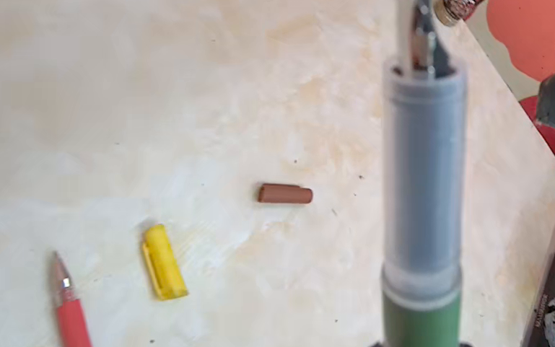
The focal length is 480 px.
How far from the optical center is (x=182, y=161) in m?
0.35

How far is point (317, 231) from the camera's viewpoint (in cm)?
38.9

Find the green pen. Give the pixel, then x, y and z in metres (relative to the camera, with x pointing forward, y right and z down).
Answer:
(419, 327), at (0.070, 0.020, 0.020)

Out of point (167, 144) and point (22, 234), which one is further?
point (167, 144)

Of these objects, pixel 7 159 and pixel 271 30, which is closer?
pixel 7 159

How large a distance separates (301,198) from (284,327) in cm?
8.3

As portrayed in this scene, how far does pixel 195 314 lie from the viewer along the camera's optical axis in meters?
0.33

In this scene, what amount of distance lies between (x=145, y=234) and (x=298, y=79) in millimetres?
177

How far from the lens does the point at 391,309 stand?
72 millimetres

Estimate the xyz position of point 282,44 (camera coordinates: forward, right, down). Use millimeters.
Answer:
(436, 5, -108)

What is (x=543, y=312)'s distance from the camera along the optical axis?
48.3 centimetres

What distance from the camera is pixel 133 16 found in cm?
37.2

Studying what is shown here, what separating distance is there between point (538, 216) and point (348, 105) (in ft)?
0.97

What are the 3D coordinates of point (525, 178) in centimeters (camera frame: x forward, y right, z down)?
(56.9, 31.0, 1.1)

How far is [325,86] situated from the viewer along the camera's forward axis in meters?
0.44

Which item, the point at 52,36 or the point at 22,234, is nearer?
the point at 22,234

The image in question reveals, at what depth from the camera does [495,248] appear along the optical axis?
1.610 ft

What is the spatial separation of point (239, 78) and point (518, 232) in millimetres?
352
